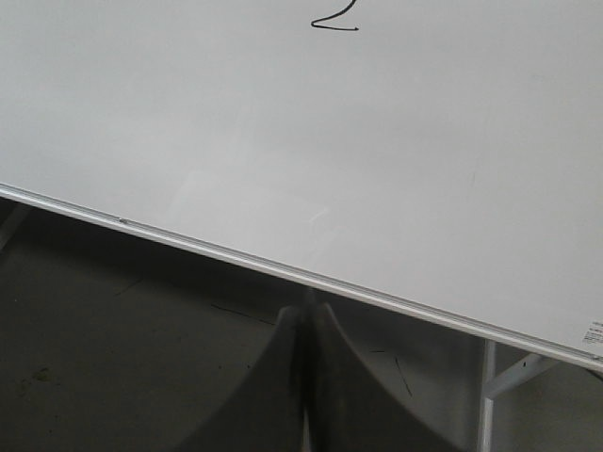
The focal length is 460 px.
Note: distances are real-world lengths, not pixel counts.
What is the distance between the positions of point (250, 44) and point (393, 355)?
952 millimetres

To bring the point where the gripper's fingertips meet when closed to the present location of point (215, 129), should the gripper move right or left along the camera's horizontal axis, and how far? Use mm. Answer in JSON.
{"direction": "left", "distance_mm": 85}

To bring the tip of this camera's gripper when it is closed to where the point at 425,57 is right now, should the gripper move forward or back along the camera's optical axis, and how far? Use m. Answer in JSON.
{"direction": "forward", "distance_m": 0.273}

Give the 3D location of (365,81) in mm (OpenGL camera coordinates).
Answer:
(58, 117, -408)

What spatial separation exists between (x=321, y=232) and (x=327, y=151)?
0.288 feet

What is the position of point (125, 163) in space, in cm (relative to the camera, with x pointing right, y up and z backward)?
(-18.5, 5.6, -50.0)

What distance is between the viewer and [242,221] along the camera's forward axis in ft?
1.633

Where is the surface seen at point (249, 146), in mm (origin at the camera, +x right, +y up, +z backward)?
(-49, 68, -458)

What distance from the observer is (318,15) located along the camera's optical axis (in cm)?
39.4

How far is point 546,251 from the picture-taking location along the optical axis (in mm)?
436

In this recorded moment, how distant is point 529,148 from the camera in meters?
0.401

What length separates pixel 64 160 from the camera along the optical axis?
51.7 centimetres

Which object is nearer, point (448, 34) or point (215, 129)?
point (448, 34)

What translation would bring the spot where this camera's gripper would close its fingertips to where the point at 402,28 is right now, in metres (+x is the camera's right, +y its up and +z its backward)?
(0.083, 0.185, -0.267)

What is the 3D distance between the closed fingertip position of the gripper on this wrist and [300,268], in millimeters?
390

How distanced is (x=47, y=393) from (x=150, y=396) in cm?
23.8

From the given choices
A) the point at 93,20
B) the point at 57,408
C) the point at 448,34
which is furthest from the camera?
the point at 57,408

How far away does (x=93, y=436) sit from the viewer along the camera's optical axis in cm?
103.9

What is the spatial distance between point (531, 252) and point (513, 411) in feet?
2.721

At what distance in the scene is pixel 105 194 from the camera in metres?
0.524

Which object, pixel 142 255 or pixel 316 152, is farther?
pixel 142 255

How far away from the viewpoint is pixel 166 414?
107.4 cm

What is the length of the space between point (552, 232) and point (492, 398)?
2.386 ft

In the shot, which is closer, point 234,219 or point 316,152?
point 316,152

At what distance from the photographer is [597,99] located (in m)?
0.375

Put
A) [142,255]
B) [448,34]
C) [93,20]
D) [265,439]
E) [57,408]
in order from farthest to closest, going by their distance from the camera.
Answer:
[142,255]
[57,408]
[93,20]
[448,34]
[265,439]

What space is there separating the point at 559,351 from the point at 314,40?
39.0 centimetres
